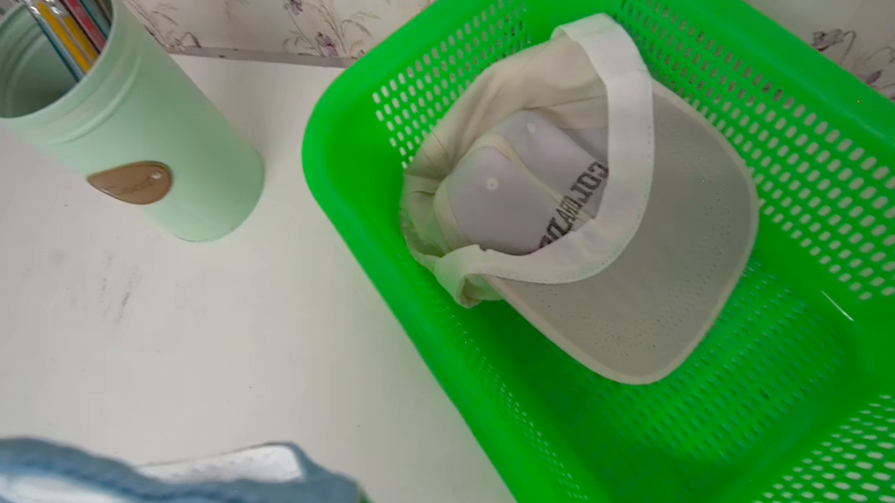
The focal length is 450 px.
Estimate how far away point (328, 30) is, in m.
0.44
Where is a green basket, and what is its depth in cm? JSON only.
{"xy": [751, 498], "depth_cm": 25.6}
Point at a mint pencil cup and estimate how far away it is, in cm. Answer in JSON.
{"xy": [132, 126], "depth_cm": 29.0}
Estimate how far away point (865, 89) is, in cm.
23.3
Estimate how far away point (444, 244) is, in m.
0.30
